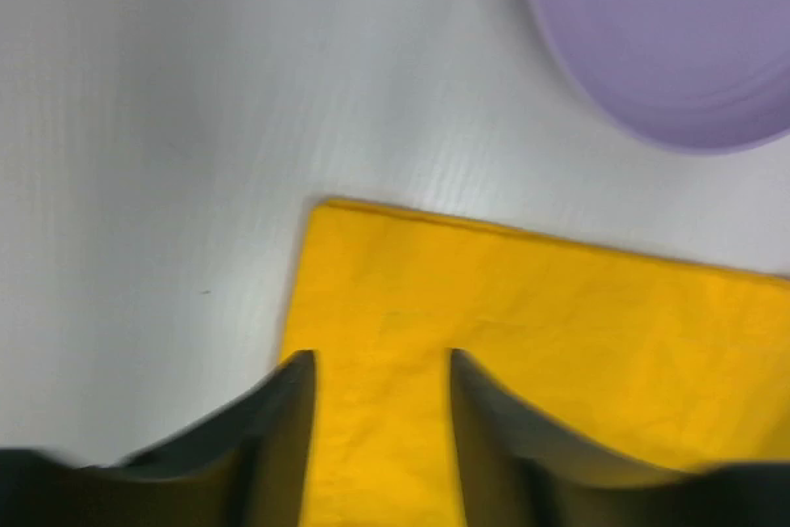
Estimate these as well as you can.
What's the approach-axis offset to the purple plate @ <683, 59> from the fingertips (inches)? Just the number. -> 5
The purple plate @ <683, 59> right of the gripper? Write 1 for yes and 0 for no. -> 1
